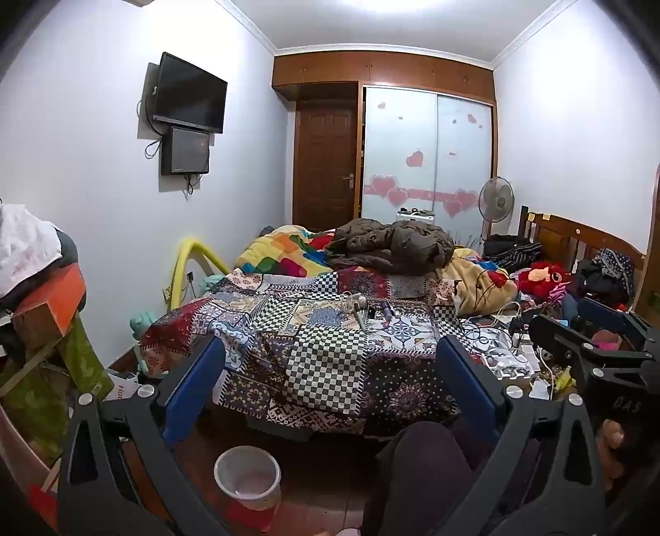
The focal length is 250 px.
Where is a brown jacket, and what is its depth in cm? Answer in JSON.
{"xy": [413, 248], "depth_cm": 92.1}
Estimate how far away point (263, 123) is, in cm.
236.7
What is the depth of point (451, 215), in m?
2.497
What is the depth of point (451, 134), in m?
2.232
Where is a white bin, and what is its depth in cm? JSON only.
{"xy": [246, 471], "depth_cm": 57.8}
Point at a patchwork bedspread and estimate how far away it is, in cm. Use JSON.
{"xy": [303, 365], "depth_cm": 61.4}
